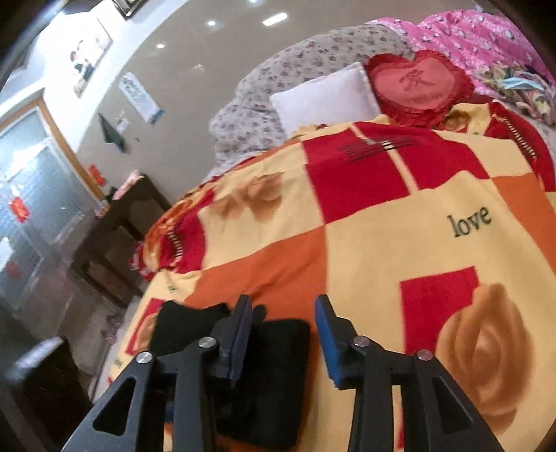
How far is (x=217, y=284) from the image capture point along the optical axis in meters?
0.34

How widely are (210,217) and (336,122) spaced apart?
534mm

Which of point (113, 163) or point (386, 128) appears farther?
point (113, 163)

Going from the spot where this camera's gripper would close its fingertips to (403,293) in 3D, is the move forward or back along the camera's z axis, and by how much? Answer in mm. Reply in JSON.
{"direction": "forward", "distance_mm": 49}

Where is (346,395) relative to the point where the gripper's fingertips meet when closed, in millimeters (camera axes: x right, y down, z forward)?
(55, 89, 15)

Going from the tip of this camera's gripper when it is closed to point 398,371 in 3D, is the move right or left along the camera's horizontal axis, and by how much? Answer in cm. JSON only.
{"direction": "right", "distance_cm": 4.3}

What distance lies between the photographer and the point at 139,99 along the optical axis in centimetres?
104.8

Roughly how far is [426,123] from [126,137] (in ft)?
6.52

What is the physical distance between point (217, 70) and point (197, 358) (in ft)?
4.55

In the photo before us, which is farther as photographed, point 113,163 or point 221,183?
point 113,163

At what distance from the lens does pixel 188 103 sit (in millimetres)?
1065

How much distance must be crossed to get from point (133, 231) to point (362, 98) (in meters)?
2.42

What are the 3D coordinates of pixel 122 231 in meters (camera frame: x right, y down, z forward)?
(-1.755, -0.174, 1.933)

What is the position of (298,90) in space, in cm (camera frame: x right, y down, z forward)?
(7.5, -62.2, 68.6)

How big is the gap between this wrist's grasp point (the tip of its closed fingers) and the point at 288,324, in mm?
68

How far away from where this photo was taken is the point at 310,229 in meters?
0.29

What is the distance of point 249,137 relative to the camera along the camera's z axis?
877 millimetres

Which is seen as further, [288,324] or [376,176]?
[376,176]

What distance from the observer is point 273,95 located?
0.75 metres

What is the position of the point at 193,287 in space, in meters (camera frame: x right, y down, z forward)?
(-0.159, 0.075, 0.370)

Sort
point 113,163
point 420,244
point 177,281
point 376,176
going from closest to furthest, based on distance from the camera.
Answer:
point 420,244 < point 376,176 < point 177,281 < point 113,163

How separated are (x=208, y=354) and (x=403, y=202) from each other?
0.25 meters

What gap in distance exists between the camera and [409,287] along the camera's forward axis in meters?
0.18

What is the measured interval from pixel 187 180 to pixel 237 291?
1503 millimetres

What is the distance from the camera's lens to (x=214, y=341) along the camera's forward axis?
0.252ft

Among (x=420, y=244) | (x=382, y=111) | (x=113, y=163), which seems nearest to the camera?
(x=420, y=244)

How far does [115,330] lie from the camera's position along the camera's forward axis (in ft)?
5.13
